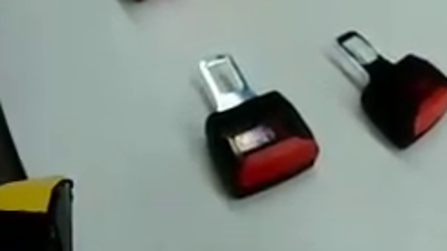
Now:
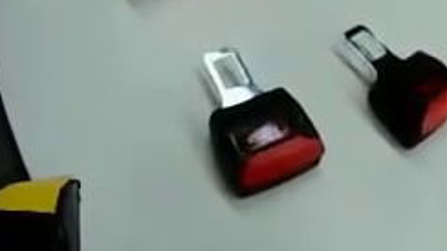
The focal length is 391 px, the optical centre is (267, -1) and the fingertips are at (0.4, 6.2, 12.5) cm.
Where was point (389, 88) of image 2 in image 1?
[381, 91]
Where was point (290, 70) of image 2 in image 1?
[284, 75]
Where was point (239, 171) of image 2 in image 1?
[235, 172]
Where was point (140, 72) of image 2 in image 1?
[137, 79]
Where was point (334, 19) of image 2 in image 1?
[325, 25]
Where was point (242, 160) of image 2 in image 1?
[239, 161]
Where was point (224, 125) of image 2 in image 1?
[220, 127]
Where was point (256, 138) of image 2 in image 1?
[251, 139]
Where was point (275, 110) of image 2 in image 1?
[270, 113]
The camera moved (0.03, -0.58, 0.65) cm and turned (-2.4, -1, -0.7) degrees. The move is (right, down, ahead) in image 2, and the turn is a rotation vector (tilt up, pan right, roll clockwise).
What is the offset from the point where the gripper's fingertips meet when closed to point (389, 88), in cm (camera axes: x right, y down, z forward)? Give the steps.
Same point in image 1: (381, 91)
Lens distortion: small
Without the rotation = (381, 91) rotated by (2.4, 1, 0.7) degrees = (386, 76)
Parallax in y = 76 - 88 = -12 px
Pixels from centre = 76 - (-1) = 77 px
Depth = (focal length * move down - pixels from centre * move ahead) / parallax = (391 * (-0.58) - 77 * 0.65) / (-12) = (-226.78 - 50.05) / (-12) = -276.83 / (-12) = 23.1 cm
Right of the camera ~ 7.6 cm
Down from the camera ~ 5.6 cm
Offset = (right, down, depth) - fingertips = (7.6, 5.6, 23.1) - (0.4, 6.2, 12.5) = (7.2, -0.6, 10.6) cm
Between the fingers? no
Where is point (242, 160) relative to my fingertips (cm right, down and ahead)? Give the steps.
Same point in image 1: (239, 161)
Lens distortion: large, but it mostly cancels out here
Without the rotation = (239, 161) rotated by (2.4, 1, 0.7) degrees = (244, 142)
Parallax in y = 142 - 160 = -18 px
Pixels from centre = 142 - (-1) = 143 px
Depth = (focal length * move down - pixels from centre * move ahead) / parallax = (391 * (-0.58) - 143 * 0.65) / (-18) = (-226.78 - 92.95) / (-18) = -319.73 / (-18) = 17.8 cm
Right of the camera ~ -1.2 cm
Down from the camera ~ 7.8 cm
Offset = (right, down, depth) - fingertips = (-1.2, 7.8, 17.8) - (0.4, 6.2, 12.5) = (-1.6, 1.6, 5.3) cm
Between the fingers? no
